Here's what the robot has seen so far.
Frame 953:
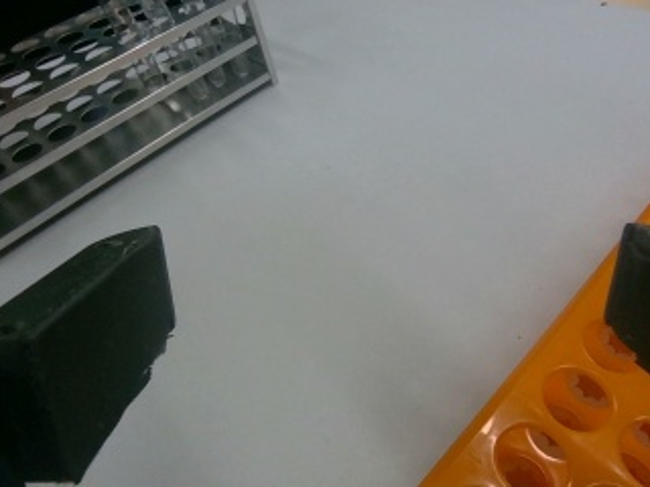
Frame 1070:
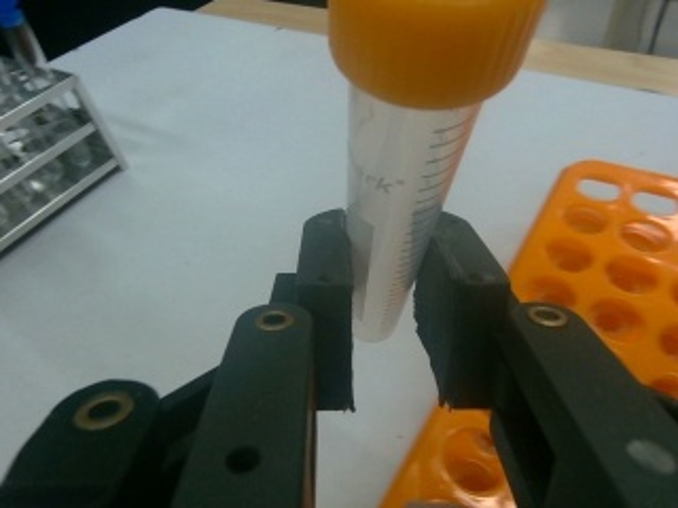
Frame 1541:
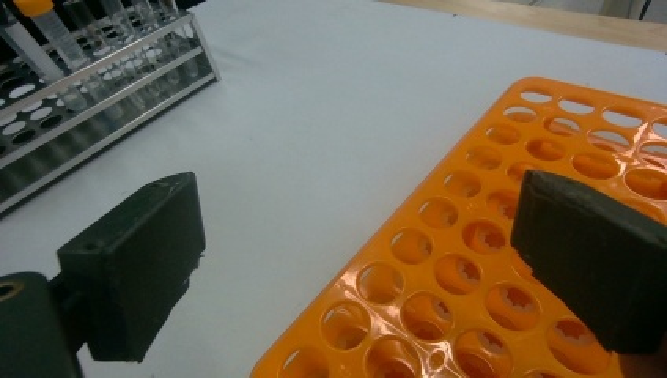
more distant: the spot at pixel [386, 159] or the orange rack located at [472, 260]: the spot at pixel [386, 159]
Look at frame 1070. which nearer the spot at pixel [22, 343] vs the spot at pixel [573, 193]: the spot at pixel [573, 193]
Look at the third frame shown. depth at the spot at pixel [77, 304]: 0.06m
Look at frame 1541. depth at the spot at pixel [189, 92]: 0.36m
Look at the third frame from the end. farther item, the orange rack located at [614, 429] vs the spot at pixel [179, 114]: the spot at pixel [179, 114]
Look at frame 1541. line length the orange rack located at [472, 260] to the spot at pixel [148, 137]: 0.31m
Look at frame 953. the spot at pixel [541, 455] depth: 0.11m
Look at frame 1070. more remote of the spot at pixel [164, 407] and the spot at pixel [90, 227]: the spot at pixel [90, 227]
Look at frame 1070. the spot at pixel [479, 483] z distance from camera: 0.13m
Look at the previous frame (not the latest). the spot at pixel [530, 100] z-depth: 0.34m
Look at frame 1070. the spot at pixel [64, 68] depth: 0.48m
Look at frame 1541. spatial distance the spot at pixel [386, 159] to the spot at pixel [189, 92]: 0.23m
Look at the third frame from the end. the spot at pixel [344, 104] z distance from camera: 0.33m
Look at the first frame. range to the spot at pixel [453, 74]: 0.33m
